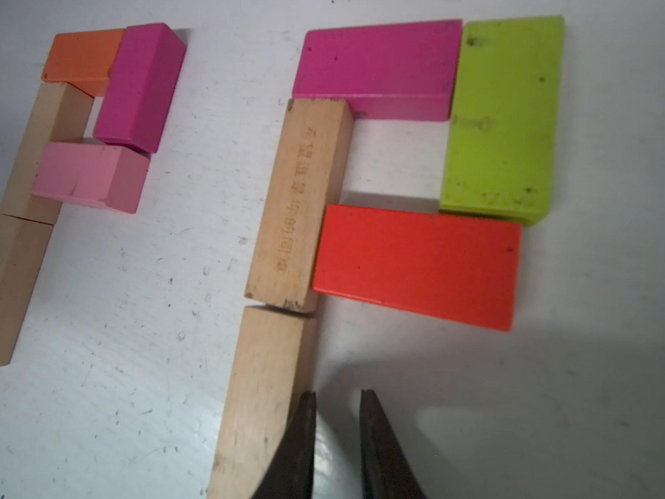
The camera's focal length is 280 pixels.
Q1. Say how far the spot at column 246, row 249 is from the spot at column 144, row 255. Measure in metres. No need to be exact.
A1. 0.06 metres

Q2. Please determine whether the spot at column 114, row 241 is closer to the camera than the spot at column 246, row 249.
A2. no

Q3. The spot at column 470, row 132 or the spot at column 144, row 255: which one is farther away from the camera?
A3. the spot at column 144, row 255

Q4. What is the distance between the camera and the spot at column 332, row 188, in metres? No need to be exact.
A4. 0.10 metres

Q5. Give the depth of the spot at column 228, row 151 relative to the camera. Measure in metres. No need to be exact.
A5. 0.13 metres

